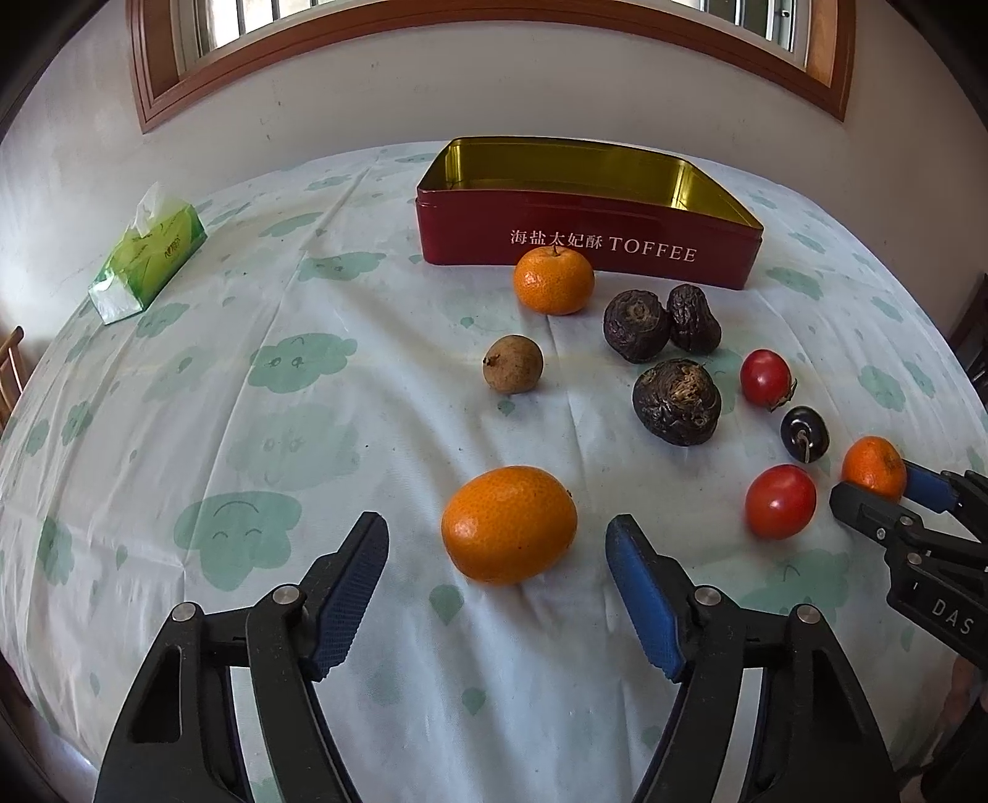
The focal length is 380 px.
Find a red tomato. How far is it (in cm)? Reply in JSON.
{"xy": [780, 503], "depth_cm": 10.7}
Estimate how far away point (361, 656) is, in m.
0.10
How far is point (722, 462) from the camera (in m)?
0.14
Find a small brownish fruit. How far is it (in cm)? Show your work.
Position in the image: (512, 364)
Edges: (483, 364), (543, 364)
Span in the image = 543 − 483 = 60 px
Actual span ≈ 2.5 cm
Distance from the camera = focal length × actual span ÷ span in the image = 380 × 2.5 ÷ 60 = 15.8 cm
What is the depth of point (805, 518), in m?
0.10
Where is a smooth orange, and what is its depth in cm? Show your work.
Position in the image: (509, 522)
Edges: (449, 554), (568, 494)
Span in the image = √((568 − 449)² + (554 − 494)²) = 133 px
Actual span ≈ 3.9 cm
Distance from the camera = focal length × actual span ÷ span in the image = 380 × 3.9 ÷ 133 = 11.1 cm
